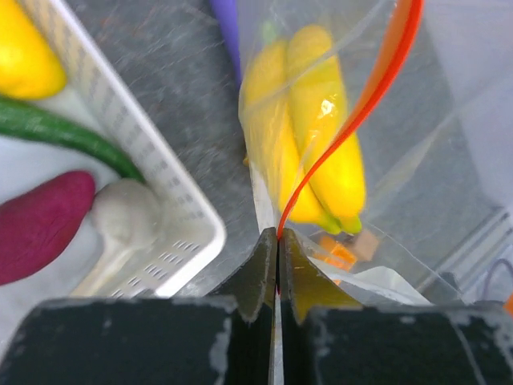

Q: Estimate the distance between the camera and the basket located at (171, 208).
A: 299 mm
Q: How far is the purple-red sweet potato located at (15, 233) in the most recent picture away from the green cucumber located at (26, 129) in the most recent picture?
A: 77 mm
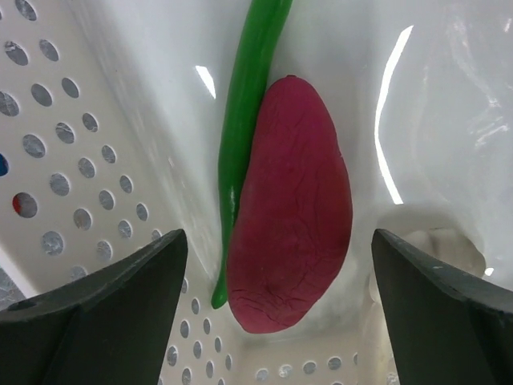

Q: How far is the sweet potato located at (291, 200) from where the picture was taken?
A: 124 mm
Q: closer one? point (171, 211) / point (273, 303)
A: point (273, 303)
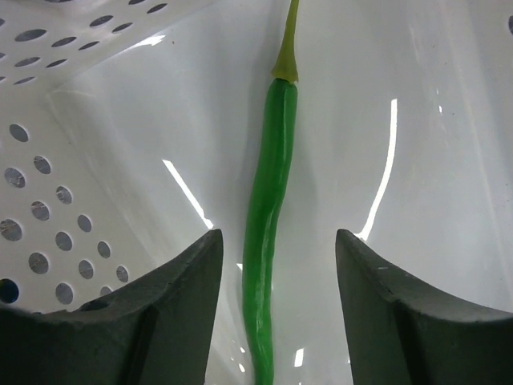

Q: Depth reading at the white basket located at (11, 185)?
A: 127 mm
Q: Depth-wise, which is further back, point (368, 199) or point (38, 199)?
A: point (368, 199)
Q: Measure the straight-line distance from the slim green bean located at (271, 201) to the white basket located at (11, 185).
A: 100 mm
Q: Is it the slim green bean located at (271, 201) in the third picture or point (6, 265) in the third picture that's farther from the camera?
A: the slim green bean located at (271, 201) in the third picture
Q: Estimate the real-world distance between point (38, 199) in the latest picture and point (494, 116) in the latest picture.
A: 197 mm
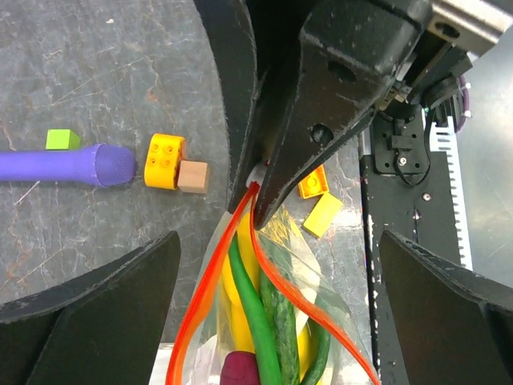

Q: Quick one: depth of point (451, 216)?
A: 416 mm
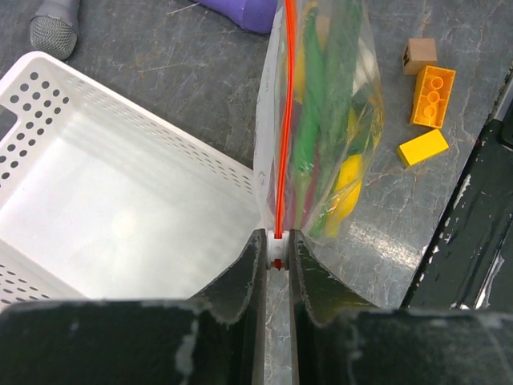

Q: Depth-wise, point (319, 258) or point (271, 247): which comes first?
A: point (271, 247)
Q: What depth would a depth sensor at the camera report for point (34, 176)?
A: 410 mm
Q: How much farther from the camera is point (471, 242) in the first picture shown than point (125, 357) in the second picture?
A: 438 mm
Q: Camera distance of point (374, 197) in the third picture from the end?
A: 171 mm
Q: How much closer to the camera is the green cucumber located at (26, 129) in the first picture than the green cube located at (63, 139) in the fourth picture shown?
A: 154 mm
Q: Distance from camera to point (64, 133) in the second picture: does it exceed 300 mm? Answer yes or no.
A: no
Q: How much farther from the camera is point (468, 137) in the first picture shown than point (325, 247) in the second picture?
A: 430 mm
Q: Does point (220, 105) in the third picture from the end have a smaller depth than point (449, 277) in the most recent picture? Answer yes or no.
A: yes
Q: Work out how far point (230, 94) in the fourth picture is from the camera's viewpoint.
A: 119 mm
